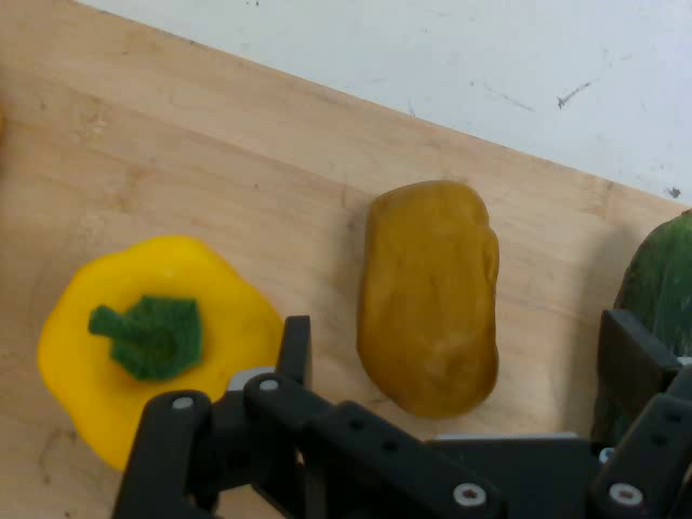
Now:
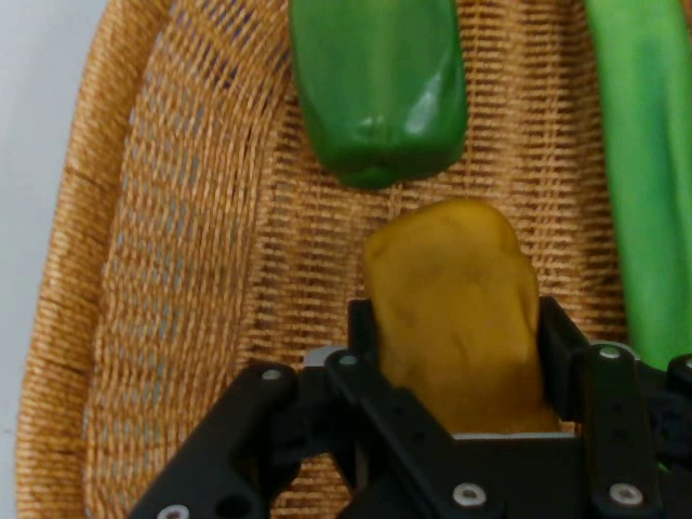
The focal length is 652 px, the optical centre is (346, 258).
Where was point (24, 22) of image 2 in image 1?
out of view
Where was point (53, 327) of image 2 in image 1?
out of view
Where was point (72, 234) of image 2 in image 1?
out of view
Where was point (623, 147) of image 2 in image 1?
out of view
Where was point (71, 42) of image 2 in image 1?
out of view
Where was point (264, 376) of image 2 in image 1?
on the gripper
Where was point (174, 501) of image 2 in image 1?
on the gripper
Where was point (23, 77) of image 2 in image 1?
out of view
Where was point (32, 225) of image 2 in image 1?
out of view
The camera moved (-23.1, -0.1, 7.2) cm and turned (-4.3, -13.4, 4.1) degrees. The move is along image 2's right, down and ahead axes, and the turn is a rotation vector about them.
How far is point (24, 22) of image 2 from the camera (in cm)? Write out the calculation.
In image 1: out of view, so can't triangulate
Estimated depth ≈ 31.6 cm
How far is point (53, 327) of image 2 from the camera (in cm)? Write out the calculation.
In image 1: out of view, so can't triangulate
Estimated depth ≈ 21.5 cm
